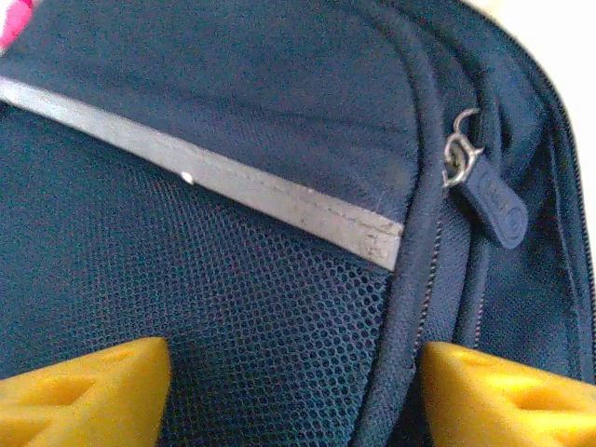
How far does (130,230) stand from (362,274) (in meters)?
0.08

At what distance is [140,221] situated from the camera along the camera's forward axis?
0.405ft

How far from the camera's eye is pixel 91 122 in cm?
13.1

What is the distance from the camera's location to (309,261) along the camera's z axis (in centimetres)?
9.5

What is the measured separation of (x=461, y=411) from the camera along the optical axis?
0.07 m

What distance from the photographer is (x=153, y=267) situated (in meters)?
0.11

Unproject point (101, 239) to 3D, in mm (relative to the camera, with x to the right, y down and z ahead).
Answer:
(-66, 5, 127)

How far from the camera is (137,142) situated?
119 mm

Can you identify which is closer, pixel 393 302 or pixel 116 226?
pixel 393 302

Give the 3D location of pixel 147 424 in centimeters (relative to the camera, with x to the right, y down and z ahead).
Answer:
(-3.3, 4.5, 8.2)

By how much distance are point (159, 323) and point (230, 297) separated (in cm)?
2.3

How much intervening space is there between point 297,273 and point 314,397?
2.9 cm

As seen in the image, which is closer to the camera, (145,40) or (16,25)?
(145,40)

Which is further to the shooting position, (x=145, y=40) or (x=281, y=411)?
(x=145, y=40)

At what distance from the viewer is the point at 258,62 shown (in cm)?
11.5

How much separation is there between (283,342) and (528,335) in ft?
0.27

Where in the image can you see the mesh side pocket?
[233, 307]

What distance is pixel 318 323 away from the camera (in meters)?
0.09
